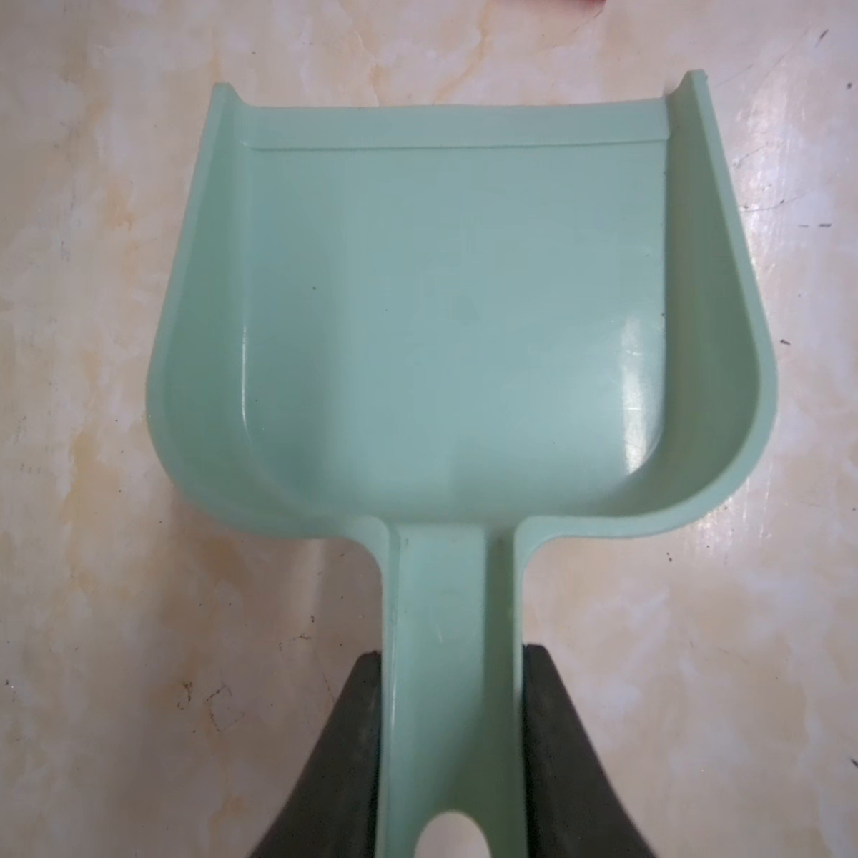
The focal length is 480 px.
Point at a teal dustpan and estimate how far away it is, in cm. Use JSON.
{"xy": [462, 362], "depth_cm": 13.4}
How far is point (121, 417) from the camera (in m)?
0.18
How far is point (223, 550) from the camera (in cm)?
17.0
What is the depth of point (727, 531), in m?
0.15
